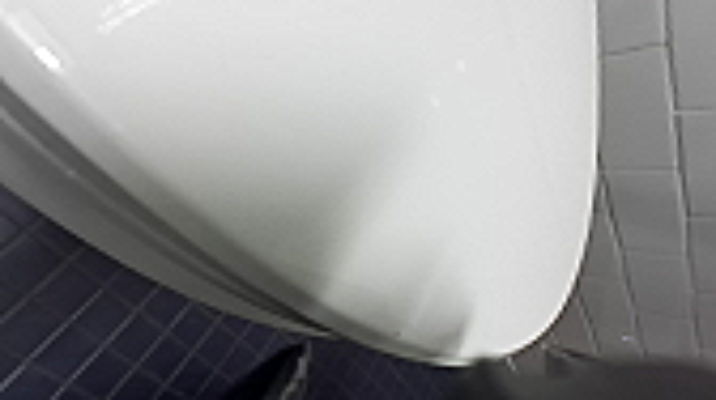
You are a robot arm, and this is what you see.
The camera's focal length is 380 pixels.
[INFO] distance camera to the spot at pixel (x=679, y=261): 55 cm
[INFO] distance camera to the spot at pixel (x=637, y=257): 59 cm
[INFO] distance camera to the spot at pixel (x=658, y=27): 38 cm
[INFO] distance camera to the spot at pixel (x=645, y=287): 62 cm
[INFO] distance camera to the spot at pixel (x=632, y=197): 52 cm
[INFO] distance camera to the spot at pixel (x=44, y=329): 44 cm
